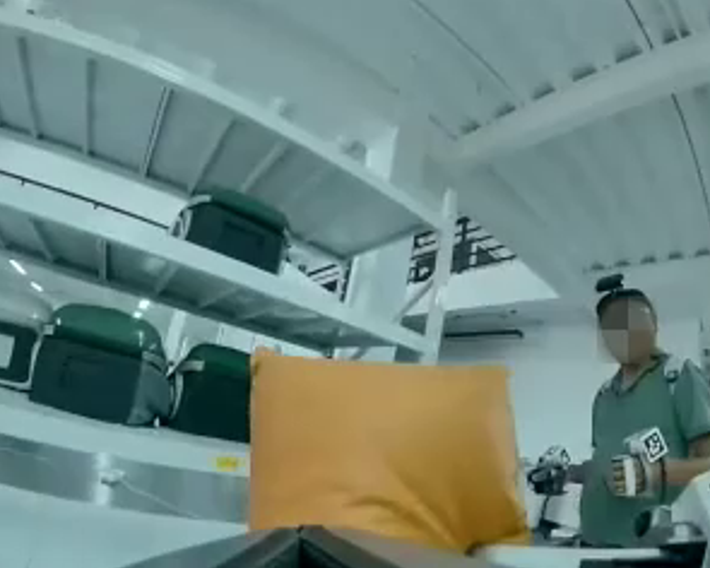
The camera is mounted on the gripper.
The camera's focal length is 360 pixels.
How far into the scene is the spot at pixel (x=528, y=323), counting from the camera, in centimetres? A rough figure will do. 432 cm
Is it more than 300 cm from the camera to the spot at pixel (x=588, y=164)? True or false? False
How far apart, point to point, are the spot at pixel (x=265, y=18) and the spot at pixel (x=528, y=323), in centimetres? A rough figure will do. 411 cm
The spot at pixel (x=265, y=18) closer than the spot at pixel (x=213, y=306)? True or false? False
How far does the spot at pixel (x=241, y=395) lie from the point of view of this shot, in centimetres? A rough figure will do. 88 cm
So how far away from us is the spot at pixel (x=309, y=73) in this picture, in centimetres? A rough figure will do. 163 cm
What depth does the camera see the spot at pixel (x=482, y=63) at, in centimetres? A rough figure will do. 167 cm
